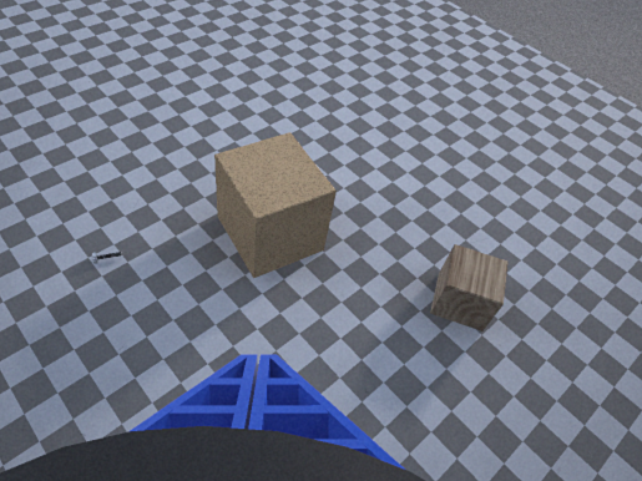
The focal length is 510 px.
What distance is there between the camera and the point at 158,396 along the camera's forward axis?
36.5 cm

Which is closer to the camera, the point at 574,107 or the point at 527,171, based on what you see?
the point at 527,171

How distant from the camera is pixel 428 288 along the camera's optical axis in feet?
1.490

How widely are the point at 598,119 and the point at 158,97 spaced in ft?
1.738

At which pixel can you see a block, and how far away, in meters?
[470,288], 0.404 meters

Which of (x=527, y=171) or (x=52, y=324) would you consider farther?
(x=527, y=171)

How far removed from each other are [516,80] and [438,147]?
0.193 m

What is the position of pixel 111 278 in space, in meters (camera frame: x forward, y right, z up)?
(0.419, -0.175, -0.032)

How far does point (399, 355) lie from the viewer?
0.410 metres

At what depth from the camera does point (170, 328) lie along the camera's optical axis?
399 millimetres

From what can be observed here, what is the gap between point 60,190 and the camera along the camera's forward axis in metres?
0.470

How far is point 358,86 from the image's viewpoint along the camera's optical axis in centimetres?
62.9

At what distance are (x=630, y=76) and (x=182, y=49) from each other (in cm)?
199.8

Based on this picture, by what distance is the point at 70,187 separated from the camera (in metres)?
0.474

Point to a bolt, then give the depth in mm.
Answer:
(104, 256), 424 mm

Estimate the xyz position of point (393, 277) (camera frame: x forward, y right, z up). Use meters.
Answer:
(0.457, 0.063, -0.033)

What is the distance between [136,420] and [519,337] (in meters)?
0.308

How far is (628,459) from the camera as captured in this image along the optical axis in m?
0.383

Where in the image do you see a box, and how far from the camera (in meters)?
(273,202), 0.387 meters

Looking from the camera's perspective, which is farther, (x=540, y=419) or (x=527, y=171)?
(x=527, y=171)
